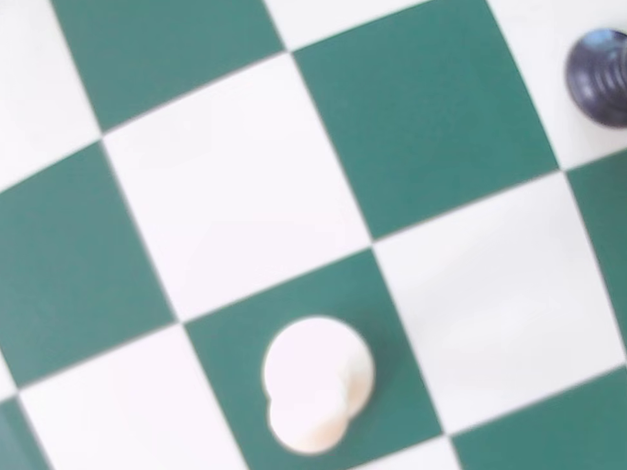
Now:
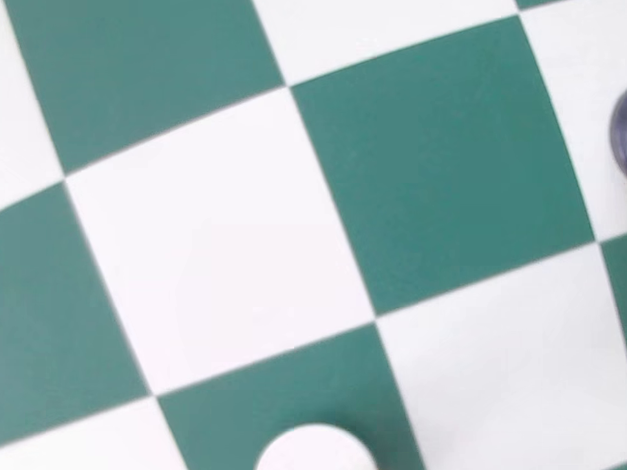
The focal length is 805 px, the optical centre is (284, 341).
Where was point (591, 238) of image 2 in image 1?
[556, 168]
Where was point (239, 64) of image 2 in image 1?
[246, 35]
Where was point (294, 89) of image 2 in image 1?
[294, 54]
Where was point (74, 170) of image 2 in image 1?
[111, 129]
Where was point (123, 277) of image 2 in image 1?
[153, 219]
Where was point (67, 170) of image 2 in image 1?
[104, 130]
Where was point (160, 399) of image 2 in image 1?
[186, 325]
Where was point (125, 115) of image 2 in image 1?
[152, 82]
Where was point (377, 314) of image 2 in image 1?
[373, 240]
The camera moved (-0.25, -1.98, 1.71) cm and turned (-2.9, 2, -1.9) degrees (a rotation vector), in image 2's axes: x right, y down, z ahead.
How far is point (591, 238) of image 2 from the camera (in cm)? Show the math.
In image 1: (556, 168)
Lens distortion: too large to triangulate
Depth ≈ 11.4 cm
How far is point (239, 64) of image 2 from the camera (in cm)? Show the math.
In image 1: (246, 35)
Lens distortion: too large to triangulate
Depth ≈ 11.2 cm
